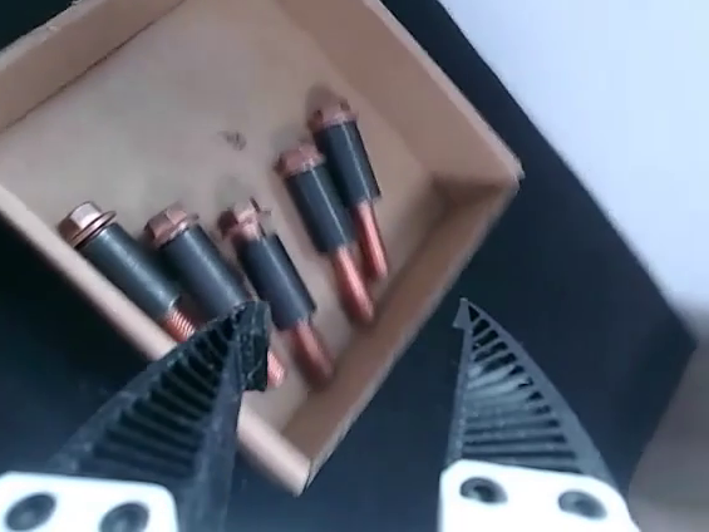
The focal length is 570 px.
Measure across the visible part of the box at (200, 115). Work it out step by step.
Actual size ≈ 17.2 cm
Endpoints: (81, 0), (418, 326)
Size in pixels = sqrt((418 - 81)^2 + (326 - 0)^2) = 469 px
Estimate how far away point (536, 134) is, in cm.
32.7
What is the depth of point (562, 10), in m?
0.268
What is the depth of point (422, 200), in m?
0.281
